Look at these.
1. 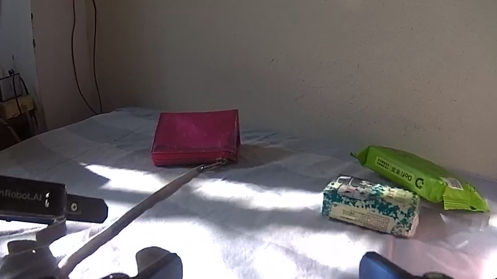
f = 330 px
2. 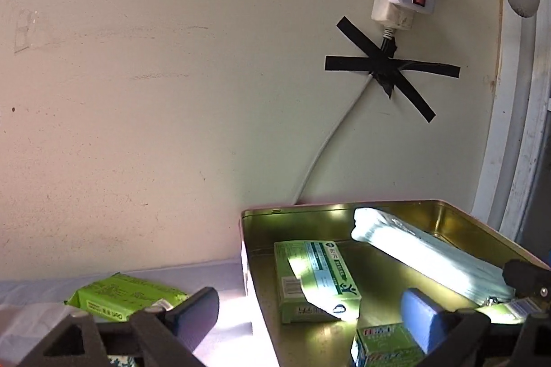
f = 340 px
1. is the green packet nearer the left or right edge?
left
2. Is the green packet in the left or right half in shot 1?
right
